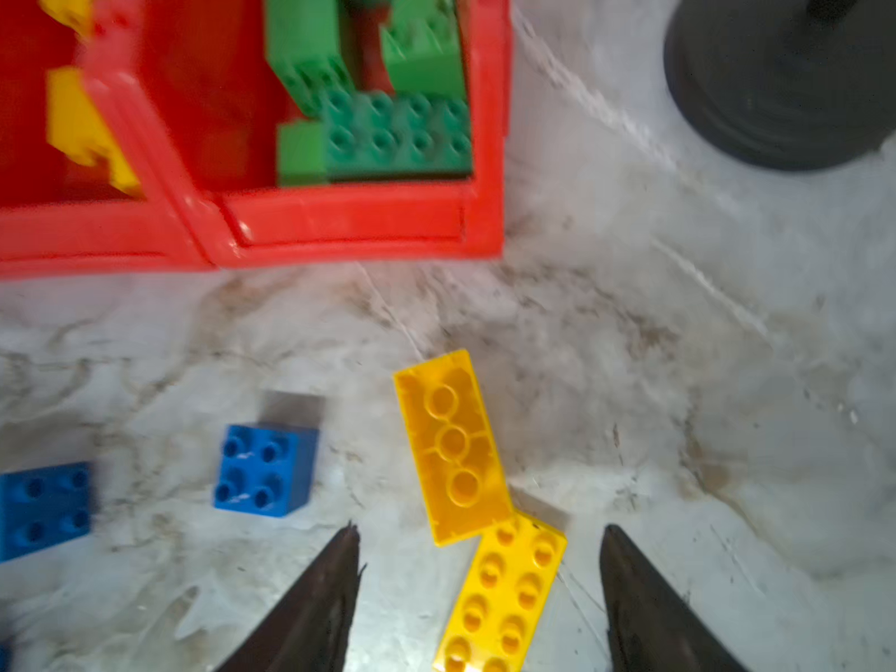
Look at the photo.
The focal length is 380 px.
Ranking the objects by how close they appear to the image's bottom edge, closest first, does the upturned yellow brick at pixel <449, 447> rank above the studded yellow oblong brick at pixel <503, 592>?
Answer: No.
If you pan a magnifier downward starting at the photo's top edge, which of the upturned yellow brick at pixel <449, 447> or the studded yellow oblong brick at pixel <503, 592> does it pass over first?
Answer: The upturned yellow brick.
